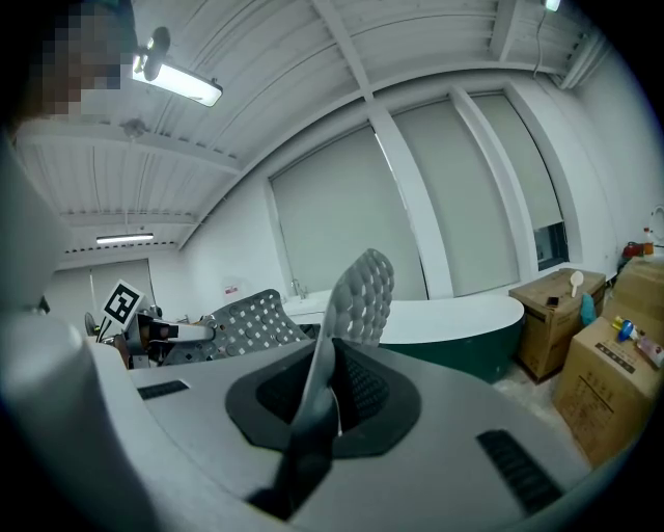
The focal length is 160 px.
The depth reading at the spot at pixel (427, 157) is 4.1 feet.
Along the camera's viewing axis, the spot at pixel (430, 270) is 4.1 feet out.
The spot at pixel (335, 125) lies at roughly 4.7 feet from the camera.
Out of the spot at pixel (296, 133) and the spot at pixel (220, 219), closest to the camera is the spot at pixel (296, 133).
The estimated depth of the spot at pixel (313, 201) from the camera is 5.9 feet.
